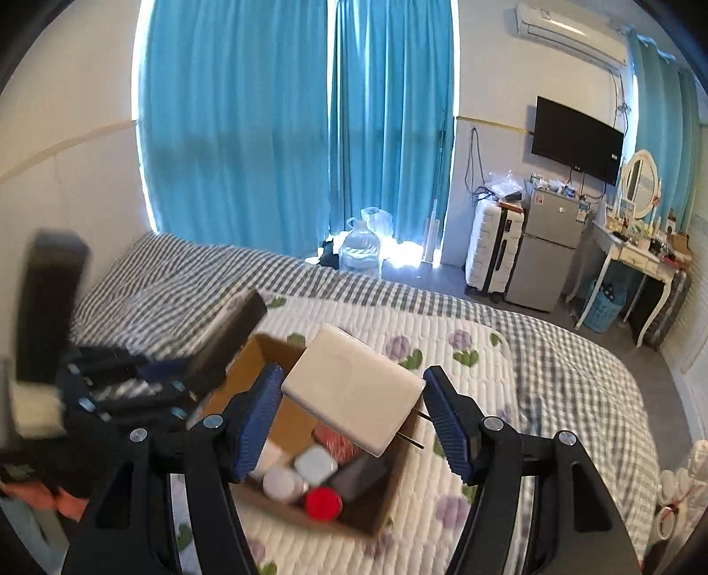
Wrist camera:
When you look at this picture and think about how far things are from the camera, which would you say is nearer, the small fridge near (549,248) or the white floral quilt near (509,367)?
The white floral quilt
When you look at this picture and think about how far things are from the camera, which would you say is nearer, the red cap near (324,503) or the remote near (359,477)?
The red cap
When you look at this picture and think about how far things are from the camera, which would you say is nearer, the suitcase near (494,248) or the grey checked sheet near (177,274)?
The grey checked sheet
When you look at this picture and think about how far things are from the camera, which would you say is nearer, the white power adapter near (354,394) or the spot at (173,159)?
The white power adapter near (354,394)
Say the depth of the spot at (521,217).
127.8 cm
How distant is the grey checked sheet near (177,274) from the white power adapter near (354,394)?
65.1 cm
